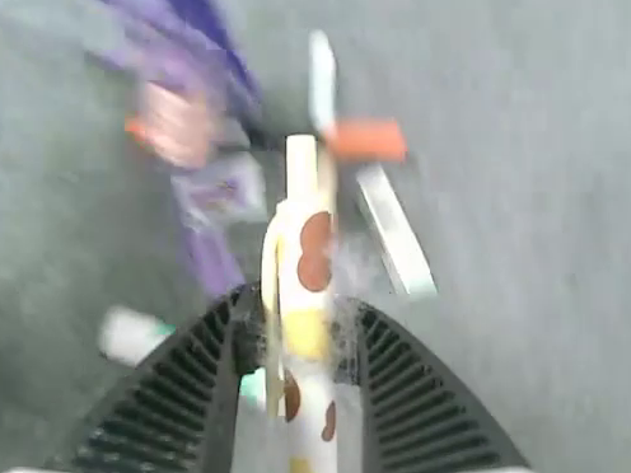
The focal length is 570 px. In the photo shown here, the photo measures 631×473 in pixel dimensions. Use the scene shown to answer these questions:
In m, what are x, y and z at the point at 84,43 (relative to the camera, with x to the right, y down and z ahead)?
(-0.130, -0.109, 0.326)

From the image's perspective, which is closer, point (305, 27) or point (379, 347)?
point (379, 347)

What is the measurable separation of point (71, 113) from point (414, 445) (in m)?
0.28

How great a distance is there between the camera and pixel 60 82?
31.5cm

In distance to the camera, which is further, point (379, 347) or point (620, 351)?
point (620, 351)

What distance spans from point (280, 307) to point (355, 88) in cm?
24.5

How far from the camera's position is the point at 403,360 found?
0.11m

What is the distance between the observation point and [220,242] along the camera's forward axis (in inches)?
11.53

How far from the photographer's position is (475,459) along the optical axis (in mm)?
86

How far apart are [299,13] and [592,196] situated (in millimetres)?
211

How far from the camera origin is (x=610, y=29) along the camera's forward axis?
1.270ft

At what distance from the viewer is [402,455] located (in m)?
0.09

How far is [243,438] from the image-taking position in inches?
10.25

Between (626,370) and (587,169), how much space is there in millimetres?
119

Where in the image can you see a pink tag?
(176, 123)

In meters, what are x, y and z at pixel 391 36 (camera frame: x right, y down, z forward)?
(0.048, -0.127, 0.358)

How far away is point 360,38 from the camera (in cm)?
35.5
